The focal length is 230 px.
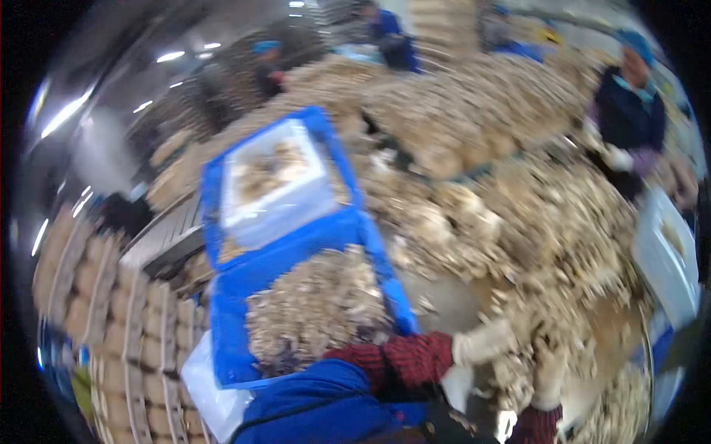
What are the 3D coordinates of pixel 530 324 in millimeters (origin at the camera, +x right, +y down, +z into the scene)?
(273, 151, 280)

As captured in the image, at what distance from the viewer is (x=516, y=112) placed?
55.2 cm

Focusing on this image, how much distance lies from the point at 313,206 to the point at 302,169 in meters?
0.112

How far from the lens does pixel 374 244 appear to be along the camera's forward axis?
23.86 inches

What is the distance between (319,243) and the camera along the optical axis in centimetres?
76.0

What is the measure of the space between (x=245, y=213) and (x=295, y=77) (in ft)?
4.328

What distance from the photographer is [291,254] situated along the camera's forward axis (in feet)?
2.449

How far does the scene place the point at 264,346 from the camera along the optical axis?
660 millimetres

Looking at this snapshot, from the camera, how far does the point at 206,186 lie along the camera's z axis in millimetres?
930

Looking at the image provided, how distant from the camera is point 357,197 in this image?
0.711 meters

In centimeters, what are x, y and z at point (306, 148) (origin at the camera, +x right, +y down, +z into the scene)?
(-17.8, -25.7, 64.4)

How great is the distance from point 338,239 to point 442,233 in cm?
34.2

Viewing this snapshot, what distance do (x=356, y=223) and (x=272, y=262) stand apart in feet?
1.079

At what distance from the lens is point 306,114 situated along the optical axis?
0.766m

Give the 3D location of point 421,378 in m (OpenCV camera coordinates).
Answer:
(0.093, 0.242, 0.316)

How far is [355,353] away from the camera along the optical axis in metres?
0.334

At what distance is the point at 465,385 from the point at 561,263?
0.461 meters
